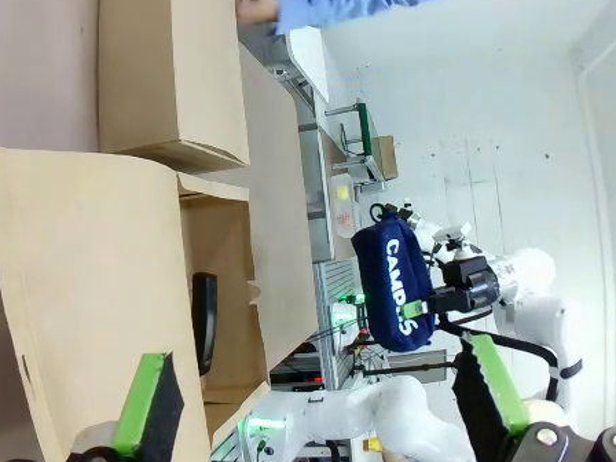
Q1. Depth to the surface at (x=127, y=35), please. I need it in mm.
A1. Looks like 420 mm.

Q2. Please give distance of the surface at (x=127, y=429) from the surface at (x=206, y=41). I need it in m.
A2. The distance is about 0.448 m.

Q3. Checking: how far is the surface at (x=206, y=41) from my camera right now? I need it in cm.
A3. That's 47.7 cm.

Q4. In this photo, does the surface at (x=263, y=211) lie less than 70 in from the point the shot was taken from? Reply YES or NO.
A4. YES

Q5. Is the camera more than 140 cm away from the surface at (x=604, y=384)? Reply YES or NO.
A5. YES

